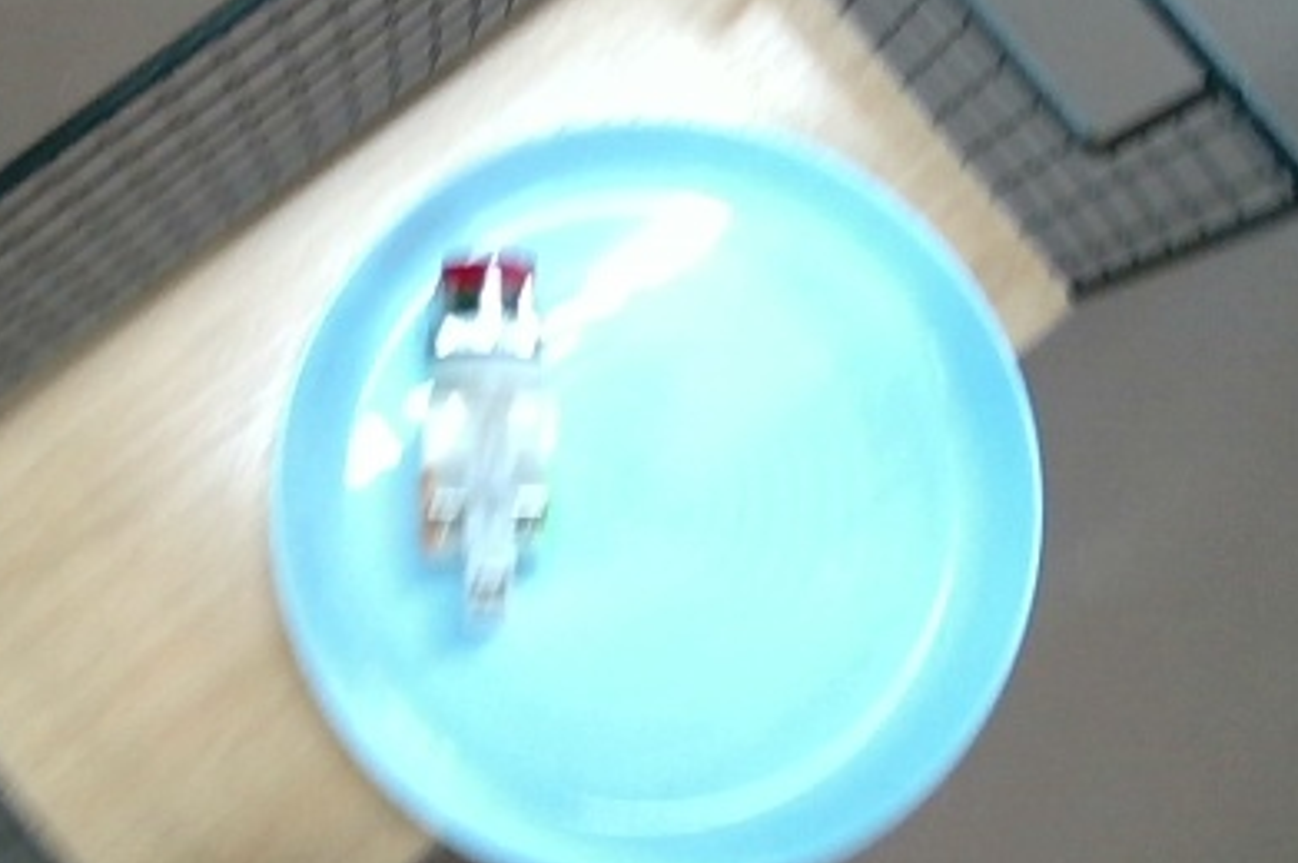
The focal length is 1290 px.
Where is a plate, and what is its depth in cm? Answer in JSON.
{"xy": [771, 595], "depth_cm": 31.6}
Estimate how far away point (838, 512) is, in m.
0.319
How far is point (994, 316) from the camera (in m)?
0.332
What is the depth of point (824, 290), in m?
0.322
